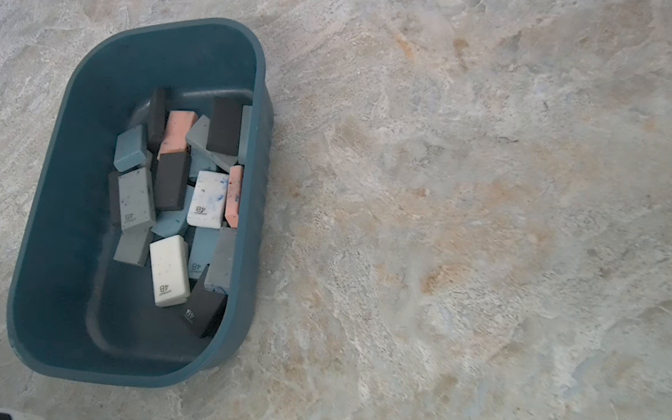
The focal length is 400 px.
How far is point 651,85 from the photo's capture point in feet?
0.992

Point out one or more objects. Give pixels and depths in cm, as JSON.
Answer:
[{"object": "storage box", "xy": [49, 230], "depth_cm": 27.2}]

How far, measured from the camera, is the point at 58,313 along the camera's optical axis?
0.883ft

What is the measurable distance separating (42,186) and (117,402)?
157 millimetres

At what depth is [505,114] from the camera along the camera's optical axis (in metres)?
0.311

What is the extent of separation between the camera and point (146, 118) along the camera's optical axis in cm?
35.2

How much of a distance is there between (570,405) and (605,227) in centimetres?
10.7

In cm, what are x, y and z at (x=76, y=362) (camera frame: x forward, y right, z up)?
(23.9, -17.0, -9.3)

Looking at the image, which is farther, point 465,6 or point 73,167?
point 465,6

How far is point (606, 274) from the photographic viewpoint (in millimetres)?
261

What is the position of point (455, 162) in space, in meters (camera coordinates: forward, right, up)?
(0.303, 0.085, 0.031)

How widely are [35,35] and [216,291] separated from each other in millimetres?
382

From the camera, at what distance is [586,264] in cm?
26.4

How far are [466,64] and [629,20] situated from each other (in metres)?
0.116

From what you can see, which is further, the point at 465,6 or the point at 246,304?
the point at 465,6

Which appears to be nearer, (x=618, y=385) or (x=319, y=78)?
(x=618, y=385)

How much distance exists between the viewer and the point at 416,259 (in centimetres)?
28.0

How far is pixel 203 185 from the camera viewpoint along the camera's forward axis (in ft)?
0.997
